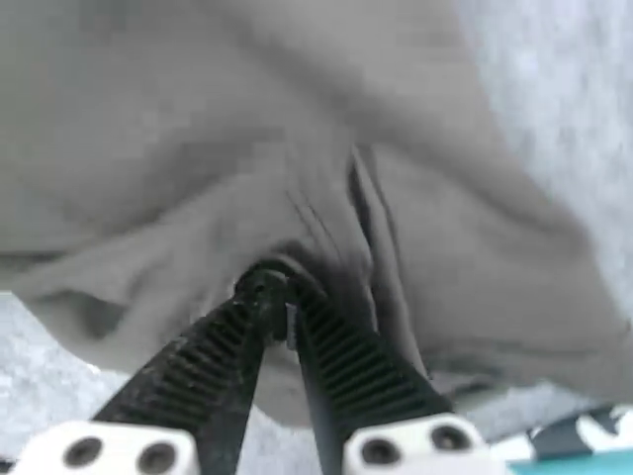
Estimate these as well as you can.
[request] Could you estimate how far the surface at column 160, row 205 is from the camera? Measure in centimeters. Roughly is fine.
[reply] approximately 14 cm
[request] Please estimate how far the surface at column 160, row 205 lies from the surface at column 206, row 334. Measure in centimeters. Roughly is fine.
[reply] approximately 6 cm
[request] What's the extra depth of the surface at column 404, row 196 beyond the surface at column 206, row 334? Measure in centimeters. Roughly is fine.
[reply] approximately 3 cm
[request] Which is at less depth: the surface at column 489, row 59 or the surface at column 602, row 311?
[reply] the surface at column 489, row 59
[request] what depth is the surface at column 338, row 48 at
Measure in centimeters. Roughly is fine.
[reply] approximately 11 cm
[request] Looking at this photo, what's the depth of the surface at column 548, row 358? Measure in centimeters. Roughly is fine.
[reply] approximately 16 cm
